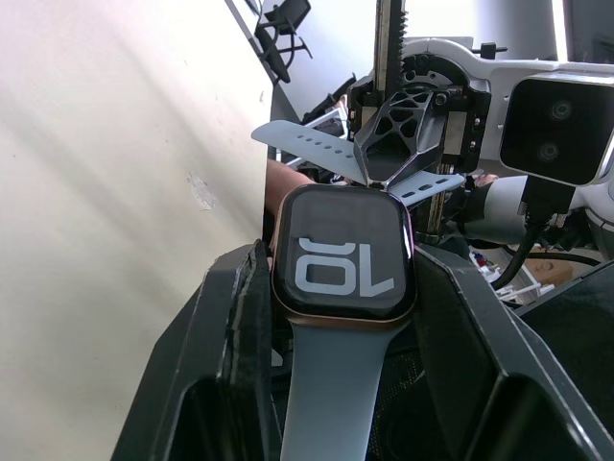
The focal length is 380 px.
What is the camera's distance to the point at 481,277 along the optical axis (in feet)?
0.26

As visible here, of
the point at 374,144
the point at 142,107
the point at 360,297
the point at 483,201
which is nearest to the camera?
the point at 360,297

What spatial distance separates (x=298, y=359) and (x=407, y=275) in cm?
3.3

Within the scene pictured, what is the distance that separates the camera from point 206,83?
35.8 cm

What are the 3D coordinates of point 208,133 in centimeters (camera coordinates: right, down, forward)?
(-8.1, -8.1, 31.6)

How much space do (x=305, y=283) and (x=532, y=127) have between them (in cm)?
13.2

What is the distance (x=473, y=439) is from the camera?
0.209ft

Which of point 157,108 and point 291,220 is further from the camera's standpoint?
point 157,108

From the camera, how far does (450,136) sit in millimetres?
165

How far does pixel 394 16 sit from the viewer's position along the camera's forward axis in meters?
0.14

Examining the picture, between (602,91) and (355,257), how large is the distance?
4.96 inches

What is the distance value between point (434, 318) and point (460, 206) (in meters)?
0.29

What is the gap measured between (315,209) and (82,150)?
137mm

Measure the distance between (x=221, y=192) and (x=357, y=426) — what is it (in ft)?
0.74

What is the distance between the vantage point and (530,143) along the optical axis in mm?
161

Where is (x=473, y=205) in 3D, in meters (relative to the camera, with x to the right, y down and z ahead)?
(0.149, -0.022, 0.331)

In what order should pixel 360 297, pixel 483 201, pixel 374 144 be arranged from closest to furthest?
pixel 360 297 → pixel 374 144 → pixel 483 201

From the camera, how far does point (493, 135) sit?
0.550ft

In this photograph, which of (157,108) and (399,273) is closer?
(399,273)

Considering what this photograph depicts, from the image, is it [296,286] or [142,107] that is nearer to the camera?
[296,286]

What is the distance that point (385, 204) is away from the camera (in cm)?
10.3

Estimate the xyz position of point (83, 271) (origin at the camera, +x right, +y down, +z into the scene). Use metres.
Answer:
(-0.090, 0.017, 0.152)

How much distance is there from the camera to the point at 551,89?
0.486ft
